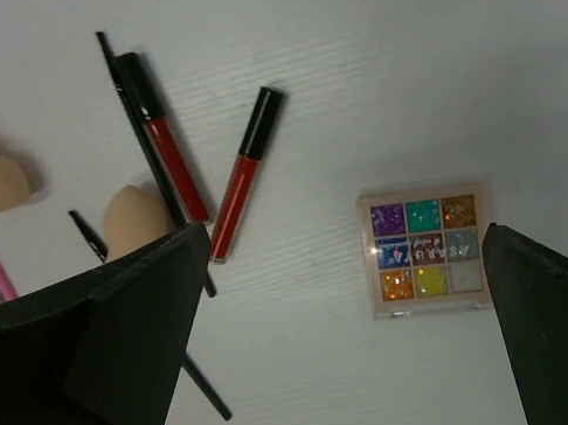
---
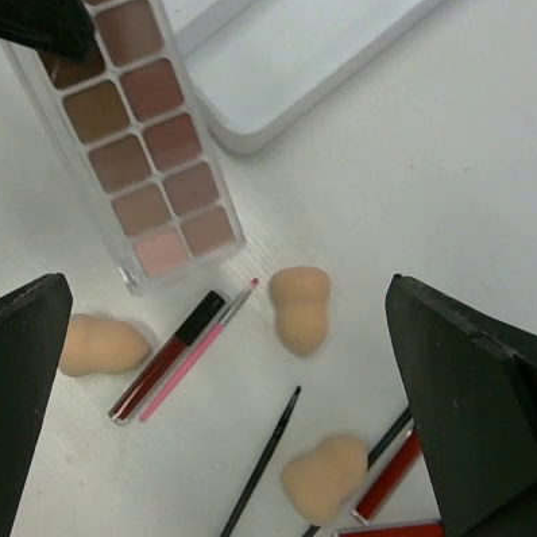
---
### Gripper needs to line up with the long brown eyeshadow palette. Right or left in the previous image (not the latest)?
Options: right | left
right

